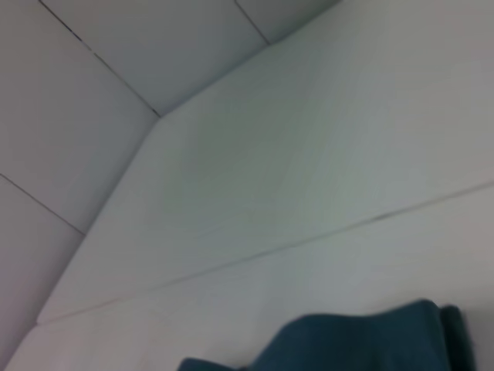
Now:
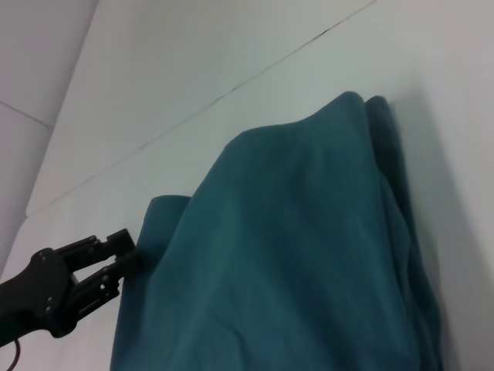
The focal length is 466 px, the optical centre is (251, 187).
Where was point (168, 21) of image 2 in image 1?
[221, 159]
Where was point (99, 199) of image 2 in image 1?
[120, 328]
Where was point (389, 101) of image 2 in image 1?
[462, 312]
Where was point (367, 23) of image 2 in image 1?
[434, 217]
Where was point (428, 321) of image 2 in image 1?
out of view
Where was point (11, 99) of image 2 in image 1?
[52, 202]
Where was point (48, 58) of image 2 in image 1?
[96, 168]
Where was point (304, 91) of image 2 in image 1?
[362, 271]
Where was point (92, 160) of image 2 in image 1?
[119, 281]
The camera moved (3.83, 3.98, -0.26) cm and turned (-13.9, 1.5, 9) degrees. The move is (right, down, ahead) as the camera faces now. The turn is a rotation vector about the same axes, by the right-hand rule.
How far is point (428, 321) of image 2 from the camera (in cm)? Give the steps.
Same point in image 1: out of view, so can't triangulate
Estimated depth ≈ 22.6 cm
